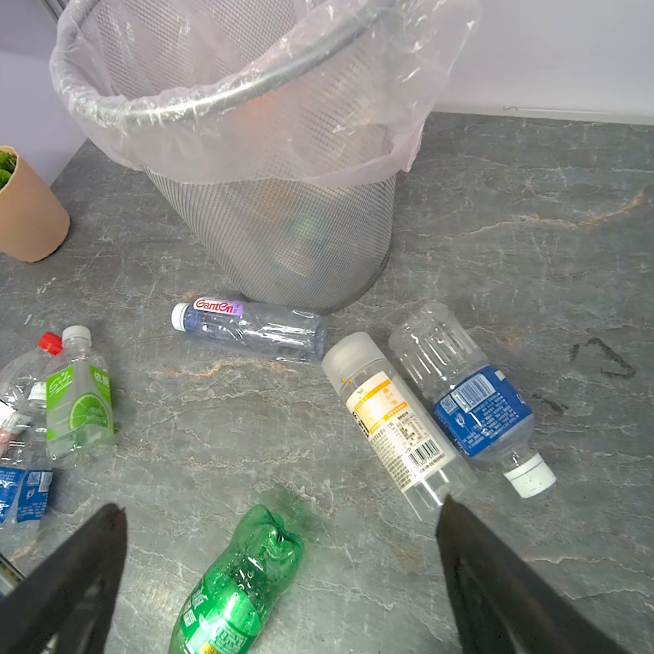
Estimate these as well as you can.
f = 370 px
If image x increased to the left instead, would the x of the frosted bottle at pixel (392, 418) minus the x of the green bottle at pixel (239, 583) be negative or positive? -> Negative.
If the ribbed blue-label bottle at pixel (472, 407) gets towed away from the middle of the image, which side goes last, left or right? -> Left.
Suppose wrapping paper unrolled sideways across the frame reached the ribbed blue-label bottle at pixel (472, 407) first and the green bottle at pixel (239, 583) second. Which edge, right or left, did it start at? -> Right.
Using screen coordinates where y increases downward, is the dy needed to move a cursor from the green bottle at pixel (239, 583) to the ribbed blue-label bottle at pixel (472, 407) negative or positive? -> Negative.
